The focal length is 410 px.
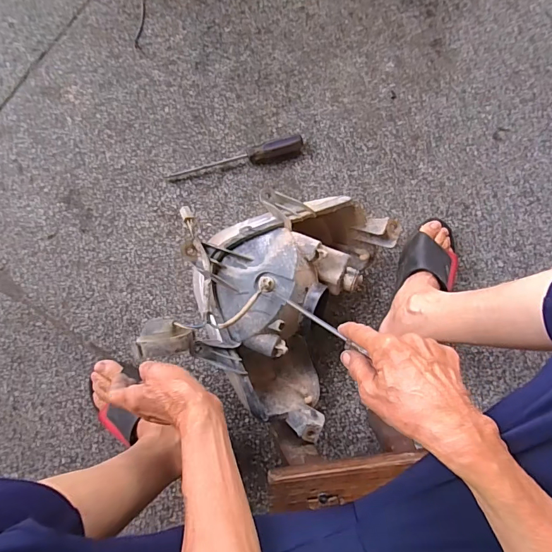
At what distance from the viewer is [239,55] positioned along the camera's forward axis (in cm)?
70.4

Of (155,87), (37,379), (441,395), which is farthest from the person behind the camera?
(155,87)

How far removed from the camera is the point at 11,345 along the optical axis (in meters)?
0.623

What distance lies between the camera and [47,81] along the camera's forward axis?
67.2 cm

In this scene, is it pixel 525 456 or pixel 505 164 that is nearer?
pixel 525 456

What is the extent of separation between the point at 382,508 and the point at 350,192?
48.2cm

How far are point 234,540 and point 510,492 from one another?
0.205 m

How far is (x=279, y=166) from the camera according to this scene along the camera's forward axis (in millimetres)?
687

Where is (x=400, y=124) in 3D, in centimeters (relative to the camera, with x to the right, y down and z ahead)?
(21.7, -26.3, 71.0)

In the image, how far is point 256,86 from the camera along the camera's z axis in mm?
701

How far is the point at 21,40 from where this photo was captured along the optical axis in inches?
26.71

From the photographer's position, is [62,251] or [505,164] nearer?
[62,251]

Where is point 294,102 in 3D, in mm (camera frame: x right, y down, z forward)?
(31, -298, 702)

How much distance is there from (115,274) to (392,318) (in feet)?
1.409

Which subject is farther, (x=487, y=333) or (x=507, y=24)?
(x=507, y=24)

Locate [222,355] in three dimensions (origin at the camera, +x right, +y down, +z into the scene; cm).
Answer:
(-7.0, 10.3, 52.9)

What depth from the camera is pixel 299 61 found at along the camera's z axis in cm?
71.1

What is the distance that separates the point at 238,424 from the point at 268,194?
0.358 metres

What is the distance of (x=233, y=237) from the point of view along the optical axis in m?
0.553

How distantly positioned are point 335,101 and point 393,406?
22.01 inches

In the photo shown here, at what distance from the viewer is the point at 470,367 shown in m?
0.680

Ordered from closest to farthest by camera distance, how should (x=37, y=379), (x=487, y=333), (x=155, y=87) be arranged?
1. (x=487, y=333)
2. (x=37, y=379)
3. (x=155, y=87)

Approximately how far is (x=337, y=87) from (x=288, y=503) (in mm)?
642
